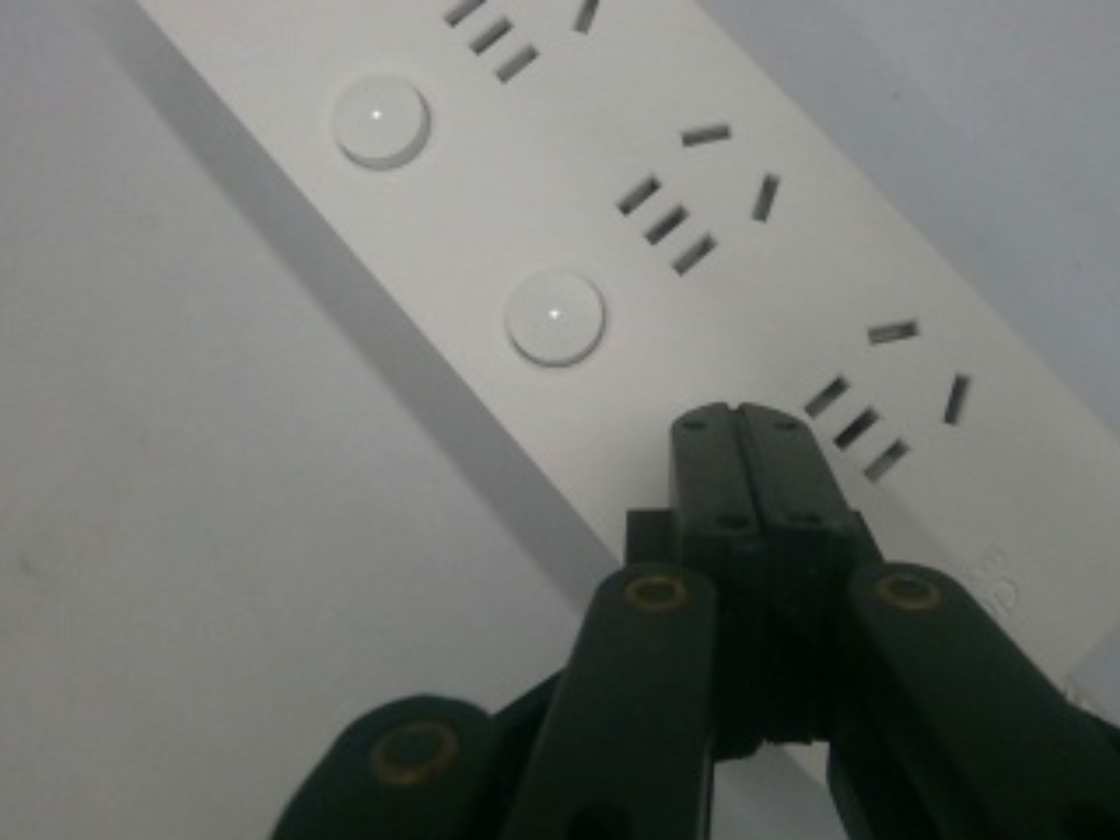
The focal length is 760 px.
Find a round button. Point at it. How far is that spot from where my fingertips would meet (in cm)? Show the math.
Where the fingertips would meet: pixel (710, 464), depth ≈ 11.2 cm
Round button: pixel (379, 113), depth ≈ 11.6 cm
Ahead = object depth - fingertip depth = 11.6 - 11.2 = 0.4 cm
Right of the fingertips ≈ -5.0 cm
Down from the fingertips ≈ -5.3 cm
Straight-line distance = √(ahead² + right² + down²) = √(0.4² + (-5.0)² + (-5.3)²) = 7.3 cm
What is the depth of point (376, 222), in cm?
11.6
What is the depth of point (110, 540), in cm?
14.0
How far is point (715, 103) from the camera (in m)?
0.118
